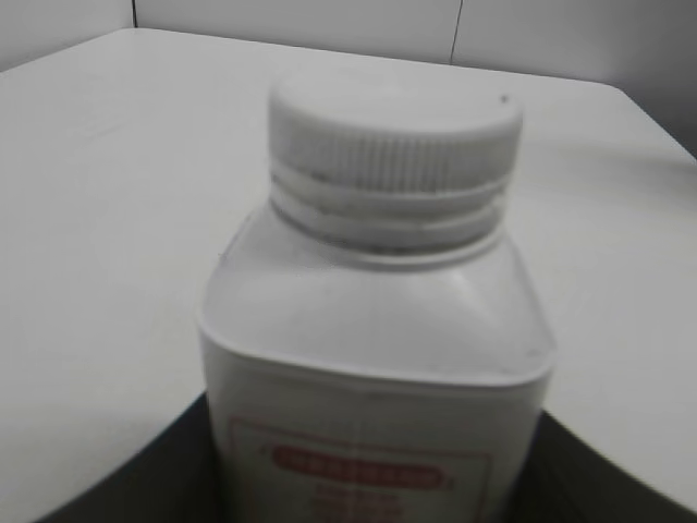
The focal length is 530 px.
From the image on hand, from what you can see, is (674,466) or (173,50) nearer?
(674,466)

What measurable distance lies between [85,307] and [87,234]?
0.208 ft

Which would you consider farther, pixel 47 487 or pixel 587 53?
pixel 587 53

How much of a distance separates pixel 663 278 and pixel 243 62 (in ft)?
1.512

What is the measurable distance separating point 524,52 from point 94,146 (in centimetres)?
48.4

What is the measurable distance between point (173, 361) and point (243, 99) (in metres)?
0.327

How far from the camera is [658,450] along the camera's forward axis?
0.672 feet

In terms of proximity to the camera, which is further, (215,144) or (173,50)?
(173,50)

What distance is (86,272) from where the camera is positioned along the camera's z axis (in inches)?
10.46

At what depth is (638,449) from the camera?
8.05 inches

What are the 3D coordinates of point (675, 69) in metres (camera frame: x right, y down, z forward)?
(0.363, -0.199, 0.604)

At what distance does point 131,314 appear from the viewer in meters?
0.244

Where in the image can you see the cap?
(394,130)

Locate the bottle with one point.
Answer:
(377,327)

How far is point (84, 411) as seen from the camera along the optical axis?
198mm

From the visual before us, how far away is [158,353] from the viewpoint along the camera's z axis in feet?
0.741

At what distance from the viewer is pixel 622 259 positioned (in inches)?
12.65

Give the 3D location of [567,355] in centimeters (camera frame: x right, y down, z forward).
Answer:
(9.8, 4.9, 24.4)

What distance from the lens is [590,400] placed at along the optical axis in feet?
0.732
